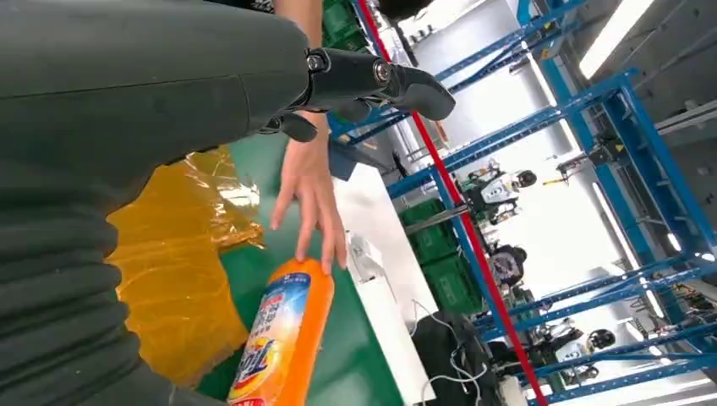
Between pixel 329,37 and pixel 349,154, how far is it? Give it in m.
My estimate is 2.233 metres.

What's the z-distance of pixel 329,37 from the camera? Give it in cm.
That's 276.7 centimetres.

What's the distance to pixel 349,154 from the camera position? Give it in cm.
About 87.5 centimetres.

